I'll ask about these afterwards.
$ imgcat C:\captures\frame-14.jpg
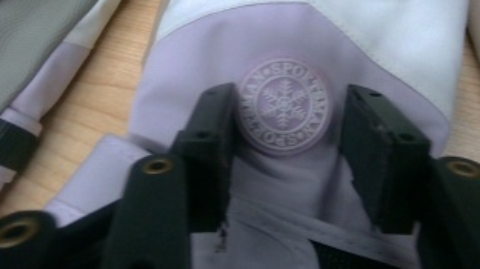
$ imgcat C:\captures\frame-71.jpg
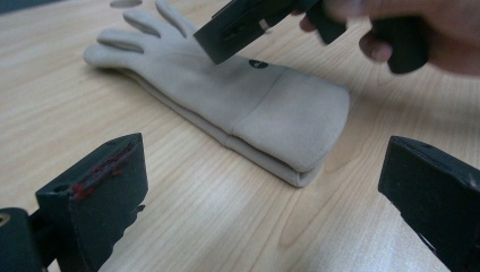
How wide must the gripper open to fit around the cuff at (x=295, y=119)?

5.6 cm

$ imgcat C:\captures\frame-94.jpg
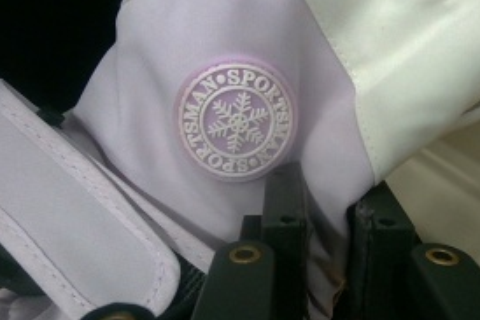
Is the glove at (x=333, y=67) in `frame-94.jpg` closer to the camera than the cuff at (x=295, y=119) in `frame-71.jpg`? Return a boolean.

true

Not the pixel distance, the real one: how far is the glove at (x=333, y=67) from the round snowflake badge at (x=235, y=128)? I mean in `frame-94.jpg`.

2.7 cm

